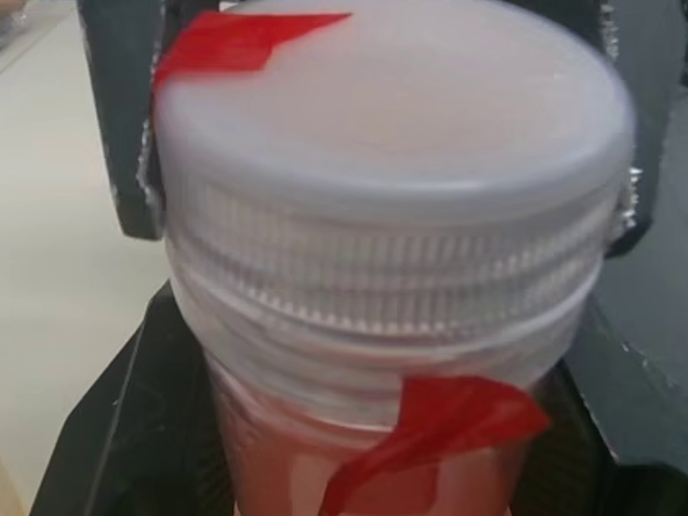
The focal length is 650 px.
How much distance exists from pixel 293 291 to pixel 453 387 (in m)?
0.016

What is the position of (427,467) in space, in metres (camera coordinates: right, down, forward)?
(0.007, 0.019, 0.060)

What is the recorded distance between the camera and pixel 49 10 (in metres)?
0.597

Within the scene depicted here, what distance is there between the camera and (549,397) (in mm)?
64

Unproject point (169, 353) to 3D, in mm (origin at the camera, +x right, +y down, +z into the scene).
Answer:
(-17, 9, 63)

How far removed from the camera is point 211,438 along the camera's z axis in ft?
0.208

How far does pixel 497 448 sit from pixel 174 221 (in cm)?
3.7

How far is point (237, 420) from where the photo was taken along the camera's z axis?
0.205 feet

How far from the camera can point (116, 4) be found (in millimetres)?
59

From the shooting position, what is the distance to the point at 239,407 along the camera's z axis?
6.1 cm

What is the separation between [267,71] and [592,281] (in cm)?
3.5

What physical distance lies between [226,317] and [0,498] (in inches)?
6.45

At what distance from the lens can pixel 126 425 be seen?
0.193 feet

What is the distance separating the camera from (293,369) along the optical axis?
55mm

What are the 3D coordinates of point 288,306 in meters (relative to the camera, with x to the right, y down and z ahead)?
(-0.005, 0.004, 0.051)

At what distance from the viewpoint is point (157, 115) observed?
0.055 m

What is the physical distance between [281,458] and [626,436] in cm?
3.1
